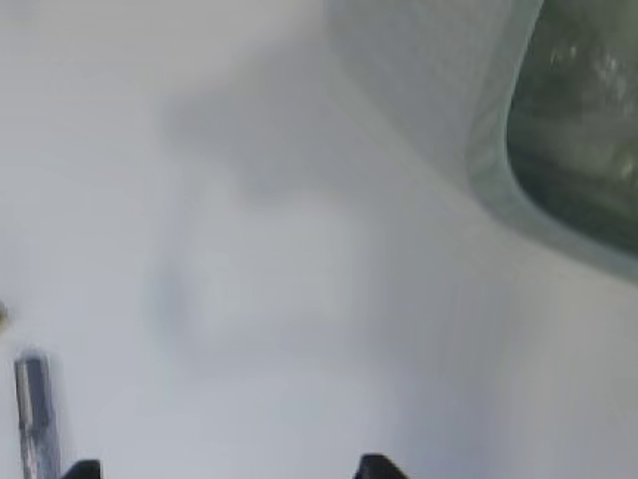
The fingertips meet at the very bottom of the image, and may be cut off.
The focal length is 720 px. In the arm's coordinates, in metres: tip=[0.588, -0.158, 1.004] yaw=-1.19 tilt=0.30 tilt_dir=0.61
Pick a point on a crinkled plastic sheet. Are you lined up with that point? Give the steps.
Crinkled plastic sheet: pixel (626, 103)
Going straight down, the gripper lands at: (247, 318)
Error right in the picture ≈ 0.162 m
Error up in the picture ≈ 0.093 m
Picture right, in the arm's axes = (cos(yaw), sin(yaw)) = (cos(-1.19), sin(-1.19)) = (0.372, -0.928)
Picture up, in the arm's axes = (-sin(yaw), cos(yaw)) = (0.928, 0.372)
Move = error right × picture right + error up × picture up = 0.162 × (0.372, -0.928) + 0.093 × (0.928, 0.372) = (0.147, -0.116) m
Goal = tip + move = (0.588, -0.158) + (0.147, -0.116) = (0.735, -0.274) m
Length of the move = √(0.147² + (-0.116)²) = 0.187 m
Lined up (within 0.02 m)? 0.187 ≥ 0.02, so no
